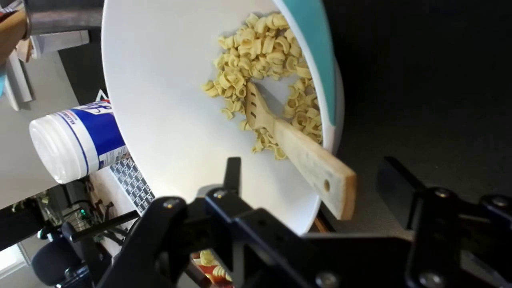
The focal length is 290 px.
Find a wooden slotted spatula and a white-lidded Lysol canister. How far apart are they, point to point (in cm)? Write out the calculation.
Wooden slotted spatula: at (326, 173), depth ≈ 15.5 cm
White-lidded Lysol canister: at (77, 139), depth ≈ 42.6 cm
Difference in the image plane ≈ 29.9 cm
Depth difference = 42.6 - 15.5 = 27.1 cm
Distance = √(difference in the image plane² + depth difference²) = √(29.9² + 27.1²) = 40.4 cm
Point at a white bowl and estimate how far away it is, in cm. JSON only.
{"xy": [161, 48], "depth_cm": 34.3}
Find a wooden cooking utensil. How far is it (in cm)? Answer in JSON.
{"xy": [13, 25], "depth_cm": 41.8}
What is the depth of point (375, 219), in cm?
36.9
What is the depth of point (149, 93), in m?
0.364
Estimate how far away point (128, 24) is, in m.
0.302
